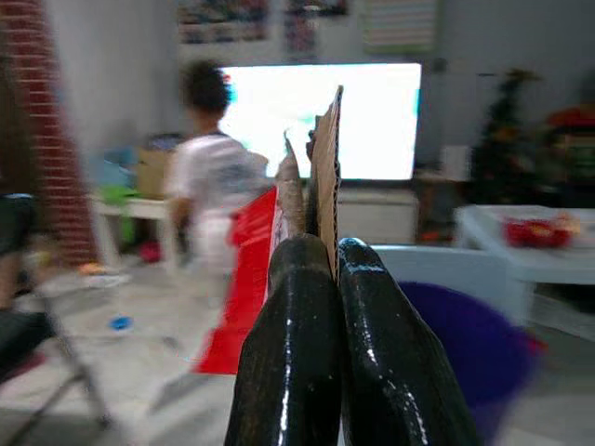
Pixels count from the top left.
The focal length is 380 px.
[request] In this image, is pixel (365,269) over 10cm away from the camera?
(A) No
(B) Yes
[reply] (A) No
